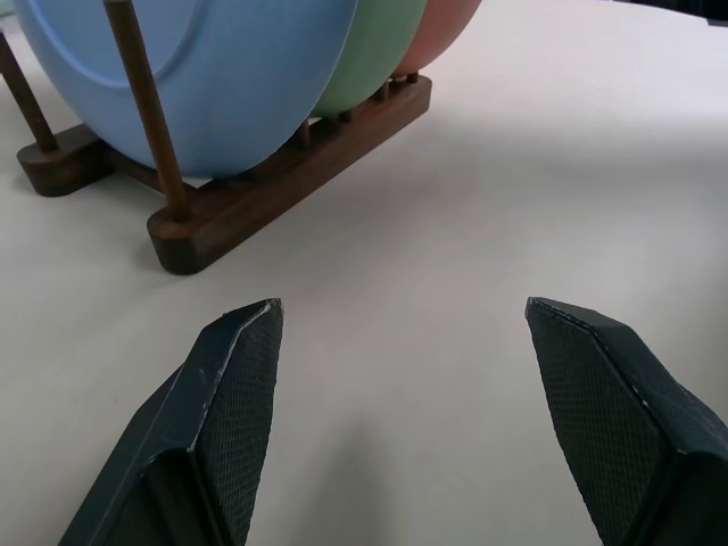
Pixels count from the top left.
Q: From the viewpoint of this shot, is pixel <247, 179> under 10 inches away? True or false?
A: true
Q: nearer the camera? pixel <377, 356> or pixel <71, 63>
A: pixel <377, 356>
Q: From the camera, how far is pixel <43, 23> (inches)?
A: 7.2
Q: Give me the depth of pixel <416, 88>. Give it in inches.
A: 11.2
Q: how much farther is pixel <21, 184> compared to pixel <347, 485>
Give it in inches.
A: 4.0
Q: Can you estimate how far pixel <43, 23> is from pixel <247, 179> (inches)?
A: 4.1
